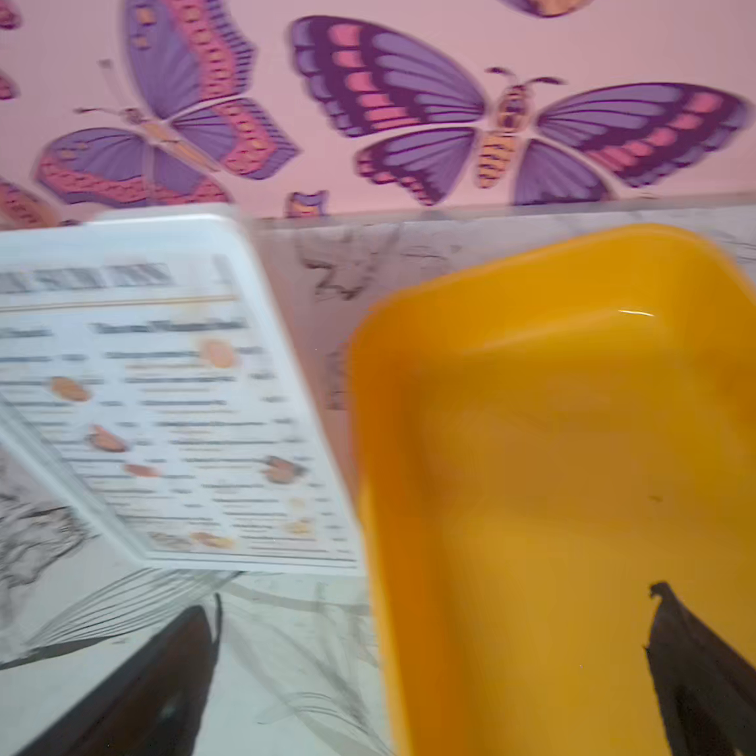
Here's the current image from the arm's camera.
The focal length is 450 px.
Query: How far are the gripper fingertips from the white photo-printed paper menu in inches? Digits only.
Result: 6.2
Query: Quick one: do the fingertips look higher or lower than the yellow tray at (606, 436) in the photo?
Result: lower
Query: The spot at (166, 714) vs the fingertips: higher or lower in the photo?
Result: lower
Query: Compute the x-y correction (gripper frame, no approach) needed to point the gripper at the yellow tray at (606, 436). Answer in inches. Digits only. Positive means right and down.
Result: (4.6, 3.1)
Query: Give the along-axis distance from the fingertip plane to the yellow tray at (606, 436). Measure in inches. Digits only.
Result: 7.5
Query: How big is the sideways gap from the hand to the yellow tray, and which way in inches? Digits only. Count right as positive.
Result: 4.6
